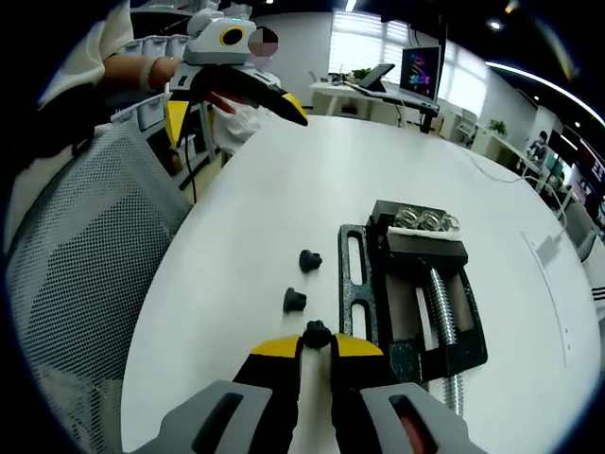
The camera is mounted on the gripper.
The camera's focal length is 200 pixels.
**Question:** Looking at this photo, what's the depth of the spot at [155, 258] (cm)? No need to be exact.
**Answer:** Approximately 18 centimetres

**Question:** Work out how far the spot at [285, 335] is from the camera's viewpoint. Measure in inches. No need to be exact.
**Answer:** Approximately 5 inches

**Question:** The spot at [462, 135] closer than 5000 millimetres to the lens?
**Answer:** Yep

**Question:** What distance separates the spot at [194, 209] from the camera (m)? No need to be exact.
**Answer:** Approximately 0.22 metres

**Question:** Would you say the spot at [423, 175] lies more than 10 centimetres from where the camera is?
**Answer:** Yep

